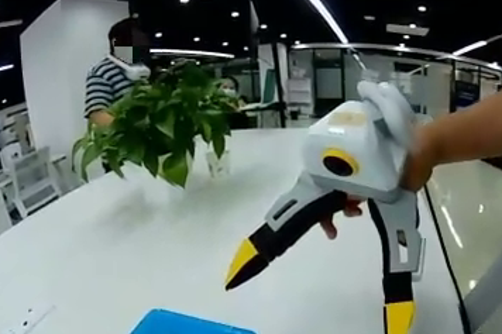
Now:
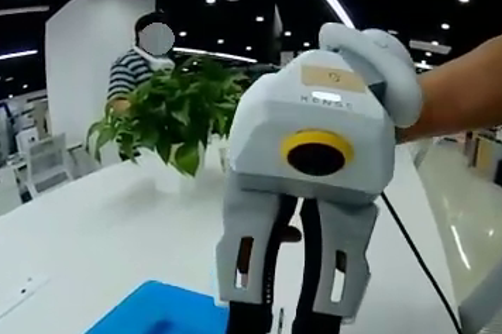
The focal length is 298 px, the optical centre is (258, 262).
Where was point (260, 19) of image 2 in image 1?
[235, 14]
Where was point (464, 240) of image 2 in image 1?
[456, 221]
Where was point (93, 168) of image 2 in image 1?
[80, 184]
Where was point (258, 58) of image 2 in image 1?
[236, 53]
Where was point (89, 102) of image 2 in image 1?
[68, 112]
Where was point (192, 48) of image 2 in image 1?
[168, 48]
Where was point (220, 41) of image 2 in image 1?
[196, 39]
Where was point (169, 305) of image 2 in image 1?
[176, 332]
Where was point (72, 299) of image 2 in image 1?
[77, 329]
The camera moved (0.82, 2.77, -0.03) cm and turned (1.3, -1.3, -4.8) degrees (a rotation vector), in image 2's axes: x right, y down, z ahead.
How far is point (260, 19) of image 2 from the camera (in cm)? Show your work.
Match in image 1: (235, 14)
Lens distortion: too large to triangulate
Depth by eye ≈ 368.0 cm
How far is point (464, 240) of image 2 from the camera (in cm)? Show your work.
Match in image 1: (456, 221)
Lens distortion: too large to triangulate
Depth by eye ≈ 224.5 cm
